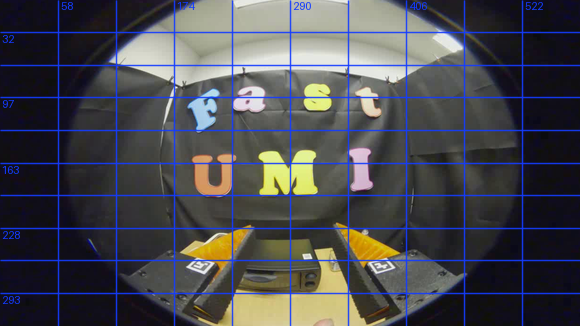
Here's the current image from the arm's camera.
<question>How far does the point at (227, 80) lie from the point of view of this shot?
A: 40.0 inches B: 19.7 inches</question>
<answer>A</answer>
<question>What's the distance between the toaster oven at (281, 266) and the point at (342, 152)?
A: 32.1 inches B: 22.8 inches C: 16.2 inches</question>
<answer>A</answer>
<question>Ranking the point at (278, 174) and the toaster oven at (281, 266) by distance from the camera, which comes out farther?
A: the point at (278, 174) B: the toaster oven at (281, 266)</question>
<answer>A</answer>
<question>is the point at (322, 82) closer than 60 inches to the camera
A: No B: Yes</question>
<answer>B</answer>
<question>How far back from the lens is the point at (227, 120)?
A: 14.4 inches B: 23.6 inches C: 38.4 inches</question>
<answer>C</answer>
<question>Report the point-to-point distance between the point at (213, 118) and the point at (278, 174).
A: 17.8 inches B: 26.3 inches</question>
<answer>B</answer>
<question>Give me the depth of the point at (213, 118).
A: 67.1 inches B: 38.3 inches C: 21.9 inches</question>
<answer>B</answer>
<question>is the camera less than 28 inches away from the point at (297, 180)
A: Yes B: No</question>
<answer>B</answer>
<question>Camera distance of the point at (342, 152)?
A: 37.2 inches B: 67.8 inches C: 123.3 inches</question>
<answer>A</answer>
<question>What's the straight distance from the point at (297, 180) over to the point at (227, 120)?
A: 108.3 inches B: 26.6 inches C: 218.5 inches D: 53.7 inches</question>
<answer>B</answer>
